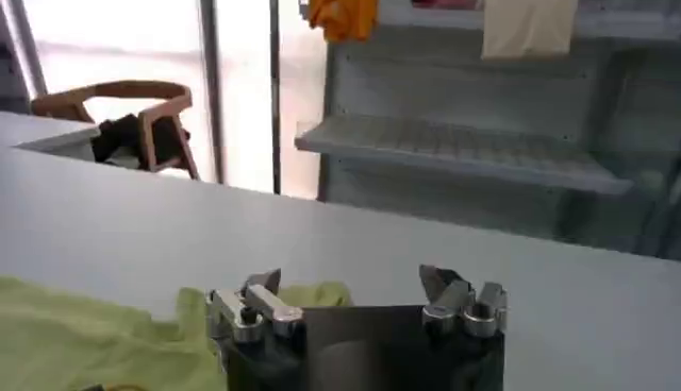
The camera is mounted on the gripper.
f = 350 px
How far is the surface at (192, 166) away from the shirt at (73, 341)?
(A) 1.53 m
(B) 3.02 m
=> A
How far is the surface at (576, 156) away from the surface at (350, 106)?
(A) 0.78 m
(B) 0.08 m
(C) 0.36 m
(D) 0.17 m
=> A
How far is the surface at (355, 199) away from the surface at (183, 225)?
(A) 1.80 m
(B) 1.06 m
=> B
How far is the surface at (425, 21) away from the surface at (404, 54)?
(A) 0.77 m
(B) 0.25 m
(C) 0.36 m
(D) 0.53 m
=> C
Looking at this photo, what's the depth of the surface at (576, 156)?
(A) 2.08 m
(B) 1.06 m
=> B
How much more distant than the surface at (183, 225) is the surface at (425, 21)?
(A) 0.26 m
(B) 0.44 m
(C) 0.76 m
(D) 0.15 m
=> B
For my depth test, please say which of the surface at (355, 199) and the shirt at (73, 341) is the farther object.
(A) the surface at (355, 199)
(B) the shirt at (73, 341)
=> A
